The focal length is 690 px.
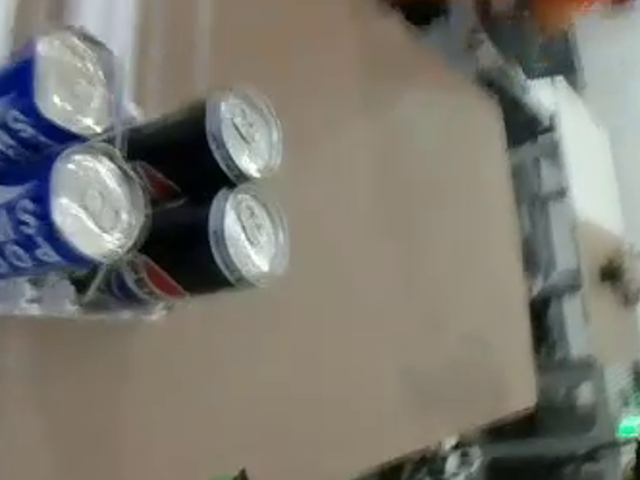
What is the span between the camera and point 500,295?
3.720ft

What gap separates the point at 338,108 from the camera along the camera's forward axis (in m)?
0.77

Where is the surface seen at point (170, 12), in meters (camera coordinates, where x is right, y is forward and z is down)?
(-0.129, 0.557, -0.189)

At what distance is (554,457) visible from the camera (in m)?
2.78

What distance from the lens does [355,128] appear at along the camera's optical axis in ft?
2.62

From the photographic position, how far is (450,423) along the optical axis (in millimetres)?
880

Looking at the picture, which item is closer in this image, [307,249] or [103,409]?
[103,409]

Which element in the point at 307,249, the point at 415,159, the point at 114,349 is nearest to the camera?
the point at 114,349

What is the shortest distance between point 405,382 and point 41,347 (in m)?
0.49

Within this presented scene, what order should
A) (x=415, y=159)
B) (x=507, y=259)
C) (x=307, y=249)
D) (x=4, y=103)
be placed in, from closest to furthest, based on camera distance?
(x=4, y=103), (x=307, y=249), (x=415, y=159), (x=507, y=259)

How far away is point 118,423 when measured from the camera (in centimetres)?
44.8

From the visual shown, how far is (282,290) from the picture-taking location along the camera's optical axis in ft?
2.06

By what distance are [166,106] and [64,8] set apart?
0.12m

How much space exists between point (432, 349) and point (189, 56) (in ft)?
1.62

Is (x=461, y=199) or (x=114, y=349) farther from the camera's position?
(x=461, y=199)

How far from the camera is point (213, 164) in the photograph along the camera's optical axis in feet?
1.23

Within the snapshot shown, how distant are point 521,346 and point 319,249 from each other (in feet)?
2.07

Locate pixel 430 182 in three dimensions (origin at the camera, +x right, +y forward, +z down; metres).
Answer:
(0.153, 0.961, -0.082)

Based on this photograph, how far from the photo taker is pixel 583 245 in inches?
106.59

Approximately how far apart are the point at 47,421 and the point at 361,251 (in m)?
0.43

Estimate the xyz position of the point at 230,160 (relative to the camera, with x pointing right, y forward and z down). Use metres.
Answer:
(-0.049, 0.371, -0.042)

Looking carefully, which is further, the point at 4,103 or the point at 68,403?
the point at 68,403

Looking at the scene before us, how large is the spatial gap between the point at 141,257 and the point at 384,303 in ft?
1.45
